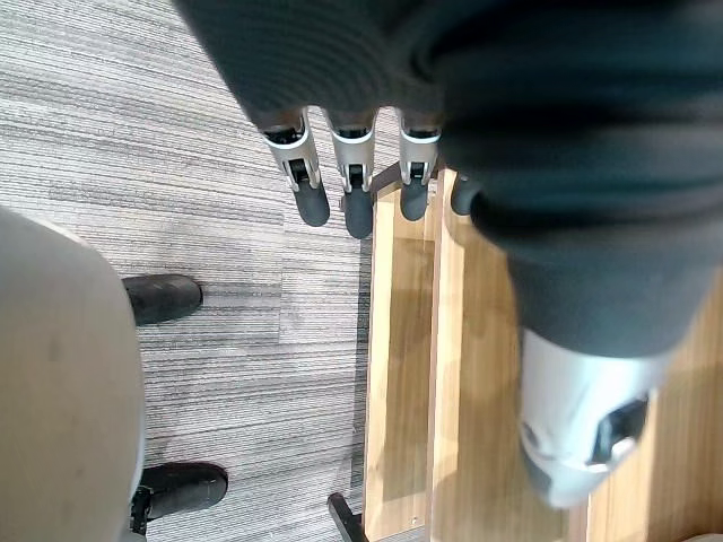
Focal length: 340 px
- Based on this photo, what's the distance between the surface at (x=613, y=75) and the surface at (x=9, y=465)?
- 17.3 cm
- Based on this photo, what's the distance between the surface at (x=708, y=49) and the surface at (x=176, y=413)?
- 60.8 cm
- Based on this photo, what's the distance between the surface at (x=101, y=167) and the surface at (x=566, y=462)?
- 59.2 cm
- Please tell me whether the surface at (x=667, y=470) or the surface at (x=101, y=167) is farther from the camera.
- The surface at (x=101, y=167)
- Tell me the distance from the camera to the surface at (x=176, y=413).
- 50.1 cm
- Depth estimate for the surface at (x=613, y=75), please.
- 4.0 cm
- Can you tell if the surface at (x=566, y=462) is more than 3.2 cm away from the camera? True or false?
- True
- Camera-wise, the surface at (x=708, y=49) or the surface at (x=9, y=465), which is closer?
- The surface at (x=708, y=49)
